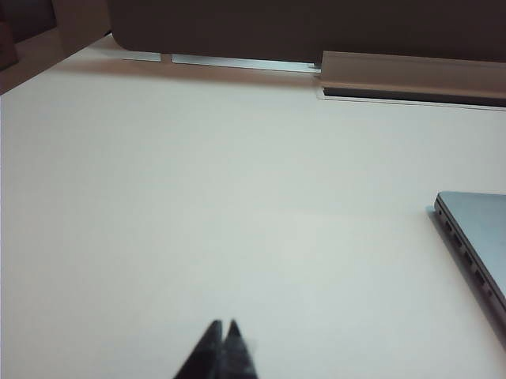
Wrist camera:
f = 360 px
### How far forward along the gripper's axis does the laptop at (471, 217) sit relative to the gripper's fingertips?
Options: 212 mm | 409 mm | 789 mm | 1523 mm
212 mm

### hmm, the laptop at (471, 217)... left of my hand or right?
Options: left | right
right

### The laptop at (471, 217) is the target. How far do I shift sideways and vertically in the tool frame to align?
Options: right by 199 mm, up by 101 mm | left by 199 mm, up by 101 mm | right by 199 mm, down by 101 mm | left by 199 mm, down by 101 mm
right by 199 mm, down by 101 mm

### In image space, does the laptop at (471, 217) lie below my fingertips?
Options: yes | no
no

